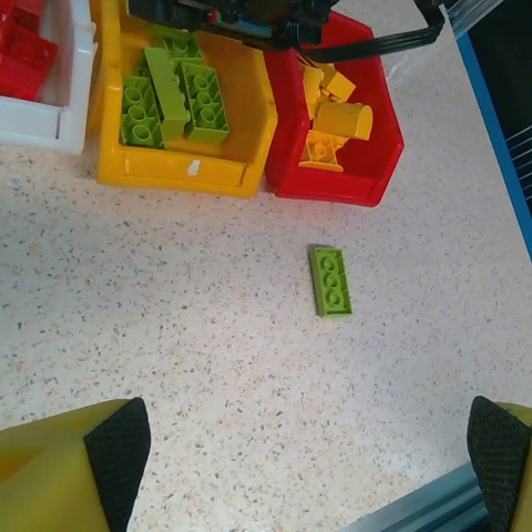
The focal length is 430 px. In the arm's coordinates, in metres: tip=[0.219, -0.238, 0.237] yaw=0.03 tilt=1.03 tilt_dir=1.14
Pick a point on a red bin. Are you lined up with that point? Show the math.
Red bin: at (326, 183)
Spot straight below the gripper: (94, 436)
Error right in the picture ≈ 0.147 m
Error up in the picture ≈ 0.216 m
Picture right, in the arm's axes = (cos(yaw), sin(yaw)) = (cos(0.03), sin(0.03)) = (1.000, 0.030)
Picture up, in the arm's axes = (-sin(yaw), cos(yaw)) = (-0.030, 1.000)
Move = error right · picture right + error up · picture up = 0.147 · (1.000, 0.030) + 0.216 · (-0.030, 1.000) = (0.141, 0.220) m
Target = tip + move = (0.219, -0.238) + (0.141, 0.220) = (0.360, -0.018) m
Distance to move = √(0.141² + 0.220²) = 0.261 m
Lined up (within 0.02 m)? 0.261 ≥ 0.02, so no
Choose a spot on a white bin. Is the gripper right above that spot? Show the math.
White bin: at (16, 123)
Spot straight below the gripper: (94, 436)
Error right in the picture ≈ -0.083 m
Error up in the picture ≈ 0.170 m
Picture right, in the arm's axes = (cos(yaw), sin(yaw)) = (cos(0.03), sin(0.03)) = (1.000, 0.030)
Picture up, in the arm's axes = (-sin(yaw), cos(yaw)) = (-0.030, 1.000)
Move = error right · picture right + error up · picture up = -0.083 · (1.000, 0.030) + 0.170 · (-0.030, 1.000) = (-0.088, 0.168) m
Target = tip + move = (0.219, -0.238) + (-0.088, 0.168) = (0.131, -0.070) m
Distance to move = √((-0.088)² + 0.168²) = 0.190 m
Lined up (within 0.02 m)? 0.190 ≥ 0.02, so no
